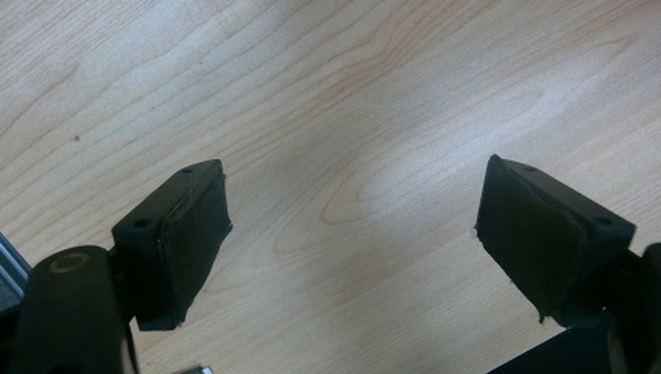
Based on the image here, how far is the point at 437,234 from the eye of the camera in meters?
0.180

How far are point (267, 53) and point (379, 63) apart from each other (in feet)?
0.177

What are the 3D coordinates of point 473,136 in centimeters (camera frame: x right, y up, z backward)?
(7.2, 2.6, -17.0)

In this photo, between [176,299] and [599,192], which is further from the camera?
[599,192]

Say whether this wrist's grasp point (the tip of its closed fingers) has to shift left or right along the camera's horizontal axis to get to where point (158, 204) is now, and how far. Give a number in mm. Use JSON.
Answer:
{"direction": "left", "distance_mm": 45}

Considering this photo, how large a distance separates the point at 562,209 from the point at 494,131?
10.5cm

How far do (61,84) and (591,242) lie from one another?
21.5 cm

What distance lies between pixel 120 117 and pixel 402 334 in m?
0.188

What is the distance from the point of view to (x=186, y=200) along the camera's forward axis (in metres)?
0.083

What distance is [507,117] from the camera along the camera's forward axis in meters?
0.169

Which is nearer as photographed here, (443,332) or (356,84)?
(356,84)

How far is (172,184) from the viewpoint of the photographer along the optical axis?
9.1 cm

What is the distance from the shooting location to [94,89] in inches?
6.43

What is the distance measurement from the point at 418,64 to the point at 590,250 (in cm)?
12.0

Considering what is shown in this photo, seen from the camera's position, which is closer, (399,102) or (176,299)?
(176,299)

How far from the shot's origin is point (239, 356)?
0.192m

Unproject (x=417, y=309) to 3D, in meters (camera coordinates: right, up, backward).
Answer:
(0.048, -0.068, -0.188)

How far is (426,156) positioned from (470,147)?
0.023m

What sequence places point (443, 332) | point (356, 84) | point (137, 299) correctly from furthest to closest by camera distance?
point (443, 332) → point (356, 84) → point (137, 299)

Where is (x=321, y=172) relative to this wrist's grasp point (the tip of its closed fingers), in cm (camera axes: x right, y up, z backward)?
(-0.9, 0.3, -6.5)

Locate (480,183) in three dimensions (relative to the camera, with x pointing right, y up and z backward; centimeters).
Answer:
(7.8, 0.2, -17.5)

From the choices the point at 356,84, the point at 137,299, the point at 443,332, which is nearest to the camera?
the point at 137,299

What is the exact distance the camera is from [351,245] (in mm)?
180

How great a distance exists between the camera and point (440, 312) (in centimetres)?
18.9

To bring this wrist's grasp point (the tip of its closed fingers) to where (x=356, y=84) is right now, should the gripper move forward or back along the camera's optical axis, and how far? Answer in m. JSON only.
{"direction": "forward", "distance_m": 0.057}

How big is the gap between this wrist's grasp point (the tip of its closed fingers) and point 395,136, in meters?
0.071

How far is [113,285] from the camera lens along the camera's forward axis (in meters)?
0.064
